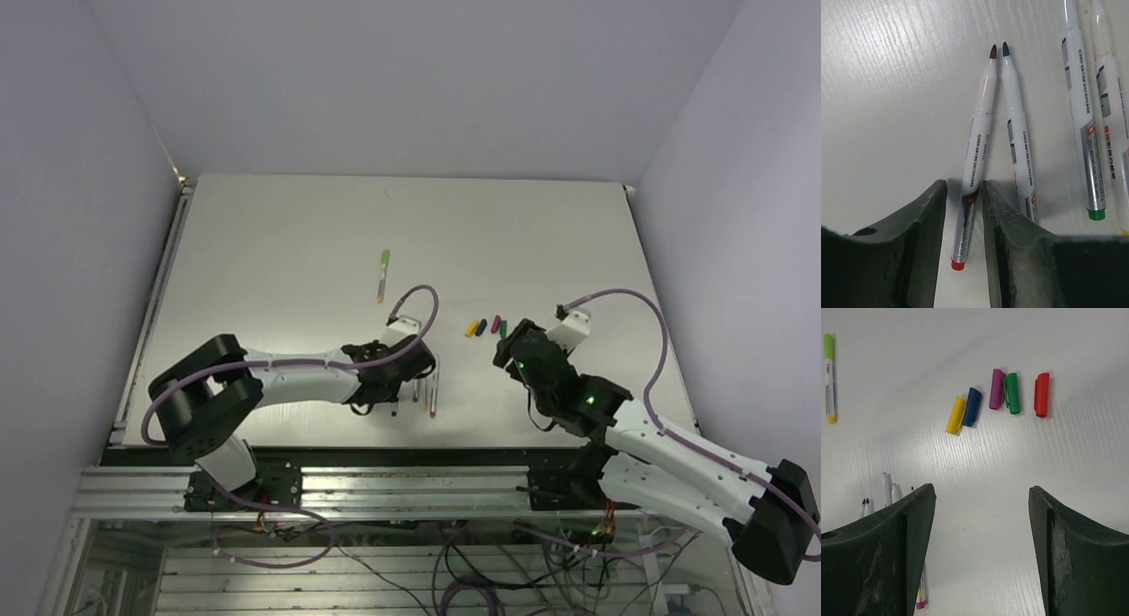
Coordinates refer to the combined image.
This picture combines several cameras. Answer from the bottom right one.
tool tip to the capped pen near (829, 378): 0.353 metres
